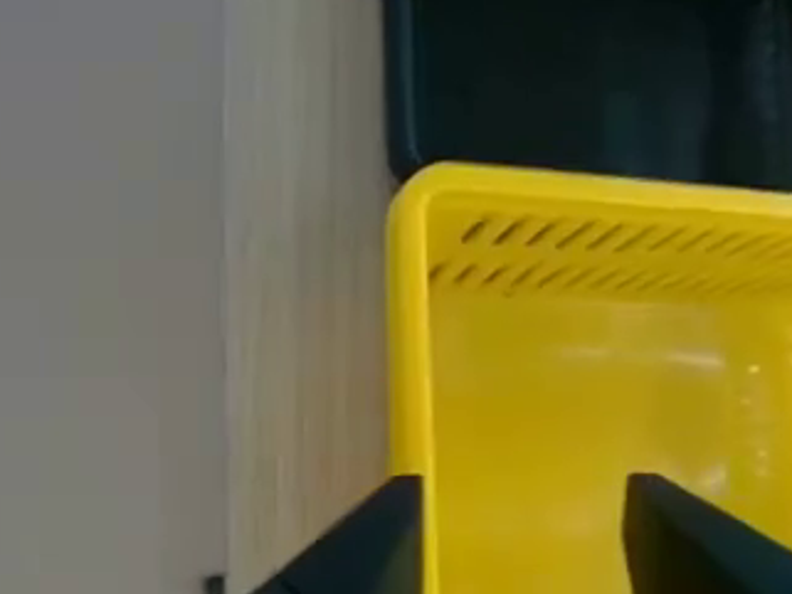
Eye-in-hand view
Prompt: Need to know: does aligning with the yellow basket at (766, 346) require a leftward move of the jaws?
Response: no

